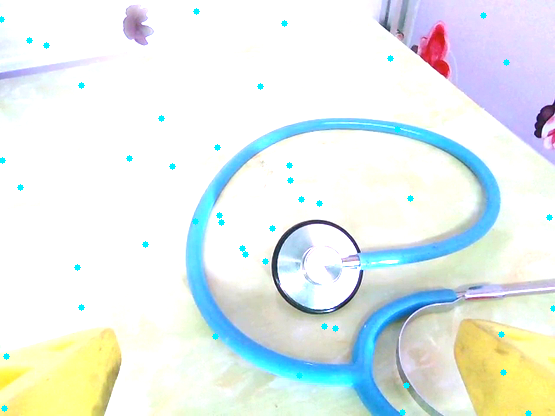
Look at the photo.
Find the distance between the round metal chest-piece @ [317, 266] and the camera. The picture puts the round metal chest-piece @ [317, 266] at a depth of 16.3 cm.
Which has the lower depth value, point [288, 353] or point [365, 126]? The nearer to the camera, of point [288, 353] and point [365, 126], is point [288, 353].
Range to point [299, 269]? The distance between the lens and point [299, 269] is 16.4 cm.
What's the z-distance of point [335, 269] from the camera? The range from the camera to point [335, 269] is 16.3 cm.
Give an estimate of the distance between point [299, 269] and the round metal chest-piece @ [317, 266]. The estimated distance from the round metal chest-piece @ [317, 266] to point [299, 269] is 0.9 cm.
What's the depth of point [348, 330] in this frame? The scene depth at point [348, 330] is 15.8 cm.
